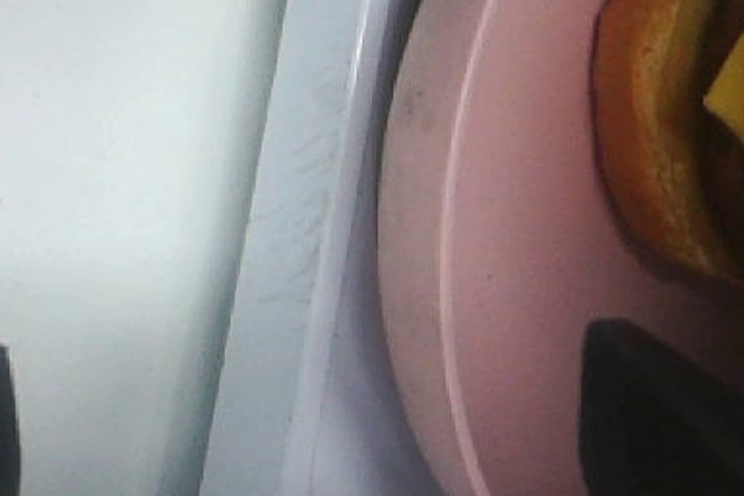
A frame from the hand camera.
Input: What side-to-side motion aligns the claw with the round pink plate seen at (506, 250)?
Output: Right: 57 mm
Input: how far is the round pink plate in front of gripper along the direction its pointing
Output: 115 mm
